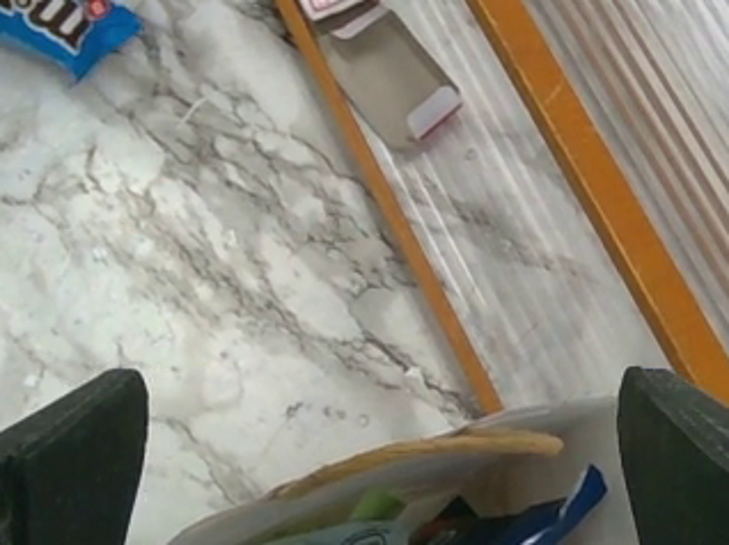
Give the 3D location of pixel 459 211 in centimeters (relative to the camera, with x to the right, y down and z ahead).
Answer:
(5.4, -3.4, 50.7)

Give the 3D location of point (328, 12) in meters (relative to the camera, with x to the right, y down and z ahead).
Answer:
(-0.020, -0.148, 0.515)

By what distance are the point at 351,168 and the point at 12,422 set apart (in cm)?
22.0

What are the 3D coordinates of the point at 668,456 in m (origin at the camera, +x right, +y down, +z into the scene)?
(0.041, 0.025, 0.120)

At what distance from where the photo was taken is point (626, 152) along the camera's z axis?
0.531 metres

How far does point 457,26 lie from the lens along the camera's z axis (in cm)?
54.5

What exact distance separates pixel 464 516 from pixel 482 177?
0.193 meters

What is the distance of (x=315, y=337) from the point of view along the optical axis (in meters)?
0.479

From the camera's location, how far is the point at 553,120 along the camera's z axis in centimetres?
35.2

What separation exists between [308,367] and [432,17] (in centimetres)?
22.7

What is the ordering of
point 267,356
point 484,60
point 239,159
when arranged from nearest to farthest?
point 267,356 < point 239,159 < point 484,60

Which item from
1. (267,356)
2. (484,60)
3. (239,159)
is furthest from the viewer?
(484,60)

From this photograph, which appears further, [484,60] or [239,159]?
[484,60]

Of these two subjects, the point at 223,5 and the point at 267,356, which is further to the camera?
the point at 223,5

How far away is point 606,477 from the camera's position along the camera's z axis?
29.5cm

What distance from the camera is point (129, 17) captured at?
512 mm

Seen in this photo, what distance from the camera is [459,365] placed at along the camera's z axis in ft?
1.576

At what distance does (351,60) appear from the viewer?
0.522 m

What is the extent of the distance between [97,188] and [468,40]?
0.761ft

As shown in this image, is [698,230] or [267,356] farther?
[698,230]

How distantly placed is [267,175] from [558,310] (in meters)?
0.178

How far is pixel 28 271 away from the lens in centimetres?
47.7

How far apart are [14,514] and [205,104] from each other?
0.434 m
